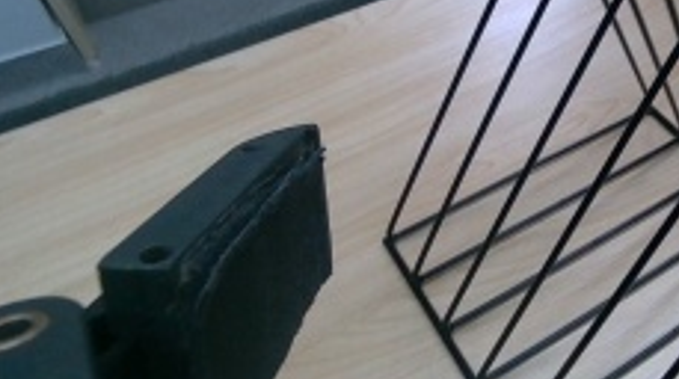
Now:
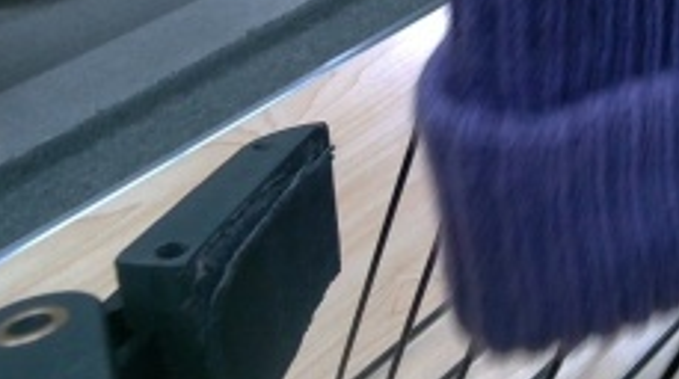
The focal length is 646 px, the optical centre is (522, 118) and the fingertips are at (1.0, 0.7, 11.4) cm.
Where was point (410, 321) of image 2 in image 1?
[449, 198]
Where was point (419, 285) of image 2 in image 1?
[458, 174]
